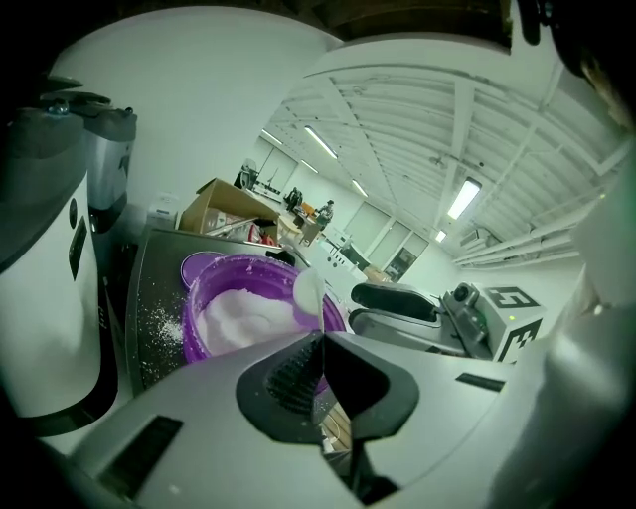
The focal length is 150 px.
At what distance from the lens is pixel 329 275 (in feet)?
10.56

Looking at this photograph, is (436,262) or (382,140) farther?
(436,262)

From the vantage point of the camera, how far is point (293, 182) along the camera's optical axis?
5010mm

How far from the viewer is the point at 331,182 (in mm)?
5066

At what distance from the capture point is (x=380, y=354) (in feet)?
0.23

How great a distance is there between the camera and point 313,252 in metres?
3.51

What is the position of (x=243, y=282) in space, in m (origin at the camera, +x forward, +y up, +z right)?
(0.199, -0.036, -0.107)

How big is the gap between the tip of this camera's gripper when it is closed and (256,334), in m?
0.11

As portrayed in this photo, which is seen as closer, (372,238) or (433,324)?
(433,324)

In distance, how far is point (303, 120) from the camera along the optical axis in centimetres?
282.4

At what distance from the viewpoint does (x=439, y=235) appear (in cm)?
334.3

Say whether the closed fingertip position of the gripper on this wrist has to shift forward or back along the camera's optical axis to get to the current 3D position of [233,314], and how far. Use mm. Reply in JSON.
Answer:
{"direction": "forward", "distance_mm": 57}

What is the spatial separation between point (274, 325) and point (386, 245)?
5456mm

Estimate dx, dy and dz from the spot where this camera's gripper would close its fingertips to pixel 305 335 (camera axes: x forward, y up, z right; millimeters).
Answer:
(-9, -3, -18)

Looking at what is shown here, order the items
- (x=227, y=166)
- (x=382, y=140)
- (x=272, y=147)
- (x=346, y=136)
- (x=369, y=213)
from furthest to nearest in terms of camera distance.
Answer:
(x=369, y=213) > (x=272, y=147) > (x=346, y=136) > (x=382, y=140) > (x=227, y=166)

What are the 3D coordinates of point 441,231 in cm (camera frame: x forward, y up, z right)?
(312.7, 64.7, 303.0)

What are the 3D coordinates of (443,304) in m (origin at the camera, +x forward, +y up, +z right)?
(0.142, -0.055, 0.144)

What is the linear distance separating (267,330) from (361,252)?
17.481 feet

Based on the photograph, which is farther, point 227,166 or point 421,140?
point 421,140

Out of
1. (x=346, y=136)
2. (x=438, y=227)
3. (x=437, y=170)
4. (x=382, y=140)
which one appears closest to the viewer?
(x=437, y=170)

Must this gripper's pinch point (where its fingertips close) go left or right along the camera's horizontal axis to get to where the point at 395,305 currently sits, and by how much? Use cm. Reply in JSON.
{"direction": "right", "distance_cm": 7.9}

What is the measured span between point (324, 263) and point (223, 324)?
3180 mm

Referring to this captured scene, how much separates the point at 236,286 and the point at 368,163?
3.95m

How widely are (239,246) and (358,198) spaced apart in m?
5.31

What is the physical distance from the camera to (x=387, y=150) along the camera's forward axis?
7.379ft

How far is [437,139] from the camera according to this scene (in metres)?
1.24

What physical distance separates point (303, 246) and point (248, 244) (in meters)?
3.69
